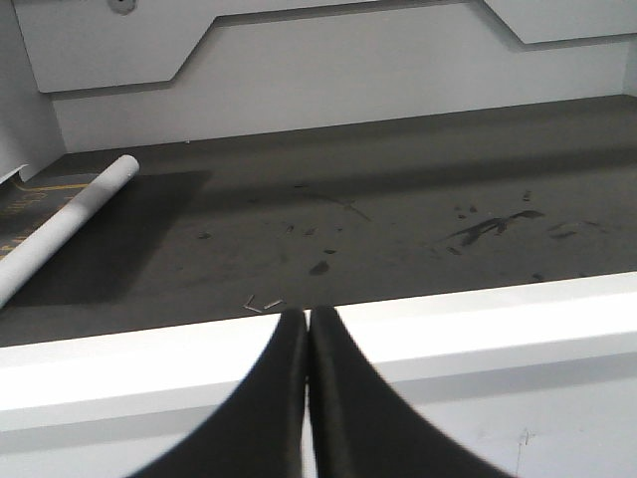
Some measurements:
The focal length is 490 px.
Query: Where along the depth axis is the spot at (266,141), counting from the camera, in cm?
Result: around 100.4 cm
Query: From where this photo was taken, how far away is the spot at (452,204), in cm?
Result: around 61.3 cm
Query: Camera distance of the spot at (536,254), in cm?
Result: around 48.2 cm
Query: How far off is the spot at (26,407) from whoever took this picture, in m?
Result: around 0.332 m
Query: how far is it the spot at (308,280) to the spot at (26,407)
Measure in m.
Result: around 0.247 m
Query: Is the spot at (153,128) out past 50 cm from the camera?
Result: yep
